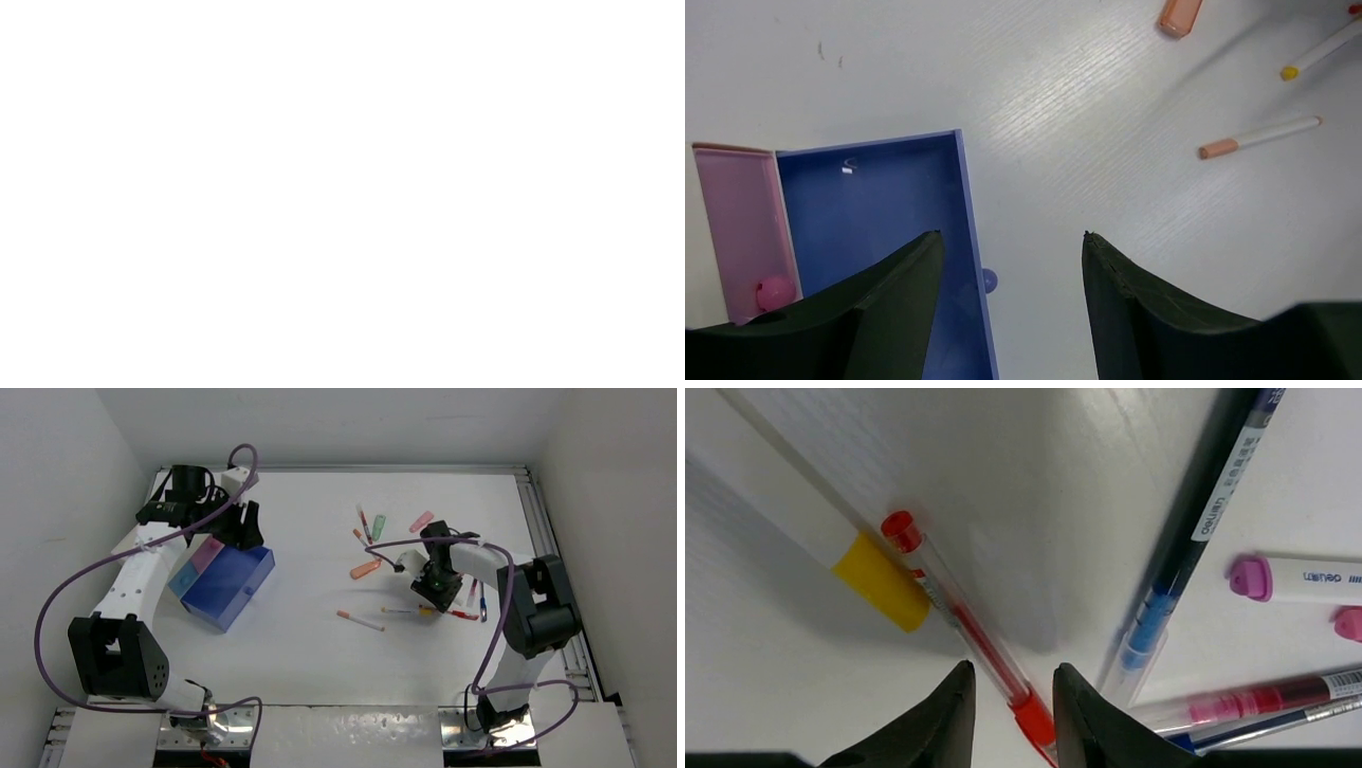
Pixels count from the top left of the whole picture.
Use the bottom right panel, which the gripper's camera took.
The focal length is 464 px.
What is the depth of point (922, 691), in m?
0.169
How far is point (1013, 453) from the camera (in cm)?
10.6
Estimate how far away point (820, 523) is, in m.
0.110
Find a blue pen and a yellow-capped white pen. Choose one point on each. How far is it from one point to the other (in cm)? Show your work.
Blue pen: pixel (1213, 493), depth ≈ 10.8 cm
Yellow-capped white pen: pixel (879, 584), depth ≈ 12.1 cm
Difference across the image ≈ 8.5 cm
Depth difference = 12.1 - 10.8 = 1.3 cm
Total distance = sqrt(difference across the image^2 + depth difference^2) = sqrt(8.5^2 + 1.3^2) = 8.6 cm
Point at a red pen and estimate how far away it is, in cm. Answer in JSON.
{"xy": [967, 623], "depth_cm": 14.1}
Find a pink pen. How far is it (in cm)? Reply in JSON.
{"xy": [1272, 698], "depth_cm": 18.0}
